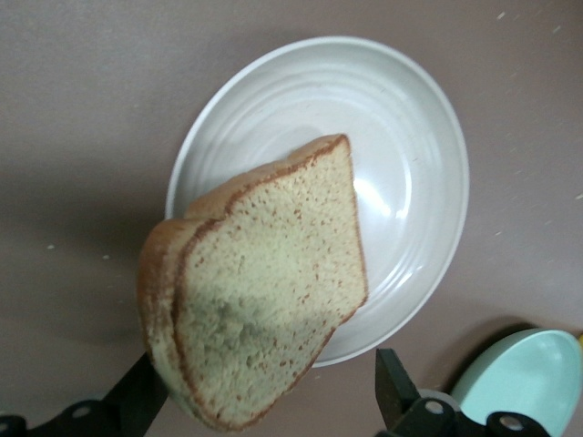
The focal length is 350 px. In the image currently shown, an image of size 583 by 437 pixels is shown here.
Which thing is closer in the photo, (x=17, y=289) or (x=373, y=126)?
(x=17, y=289)

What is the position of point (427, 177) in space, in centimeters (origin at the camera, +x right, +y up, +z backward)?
(9.4, 3.1, -24.8)

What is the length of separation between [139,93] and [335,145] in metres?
0.102

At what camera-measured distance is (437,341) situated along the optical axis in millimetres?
317

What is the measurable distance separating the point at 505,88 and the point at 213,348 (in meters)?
0.282

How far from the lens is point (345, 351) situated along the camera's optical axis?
0.252 meters

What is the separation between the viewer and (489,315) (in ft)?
1.112

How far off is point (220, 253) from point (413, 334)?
0.229 meters

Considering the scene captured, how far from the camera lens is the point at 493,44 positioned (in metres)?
0.256

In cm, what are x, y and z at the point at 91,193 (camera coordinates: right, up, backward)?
(-10.3, 1.5, -17.8)

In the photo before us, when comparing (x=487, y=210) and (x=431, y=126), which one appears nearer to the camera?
(x=431, y=126)

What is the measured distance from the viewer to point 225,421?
14.0cm

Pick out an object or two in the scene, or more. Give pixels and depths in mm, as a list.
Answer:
- slice [273, 282]: 157 mm

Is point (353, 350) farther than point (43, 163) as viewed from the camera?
Yes

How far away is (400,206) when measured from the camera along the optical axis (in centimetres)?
25.0

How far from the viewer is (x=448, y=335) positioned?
1.056 ft

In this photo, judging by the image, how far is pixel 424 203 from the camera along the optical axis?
254 mm

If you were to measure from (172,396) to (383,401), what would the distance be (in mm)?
79
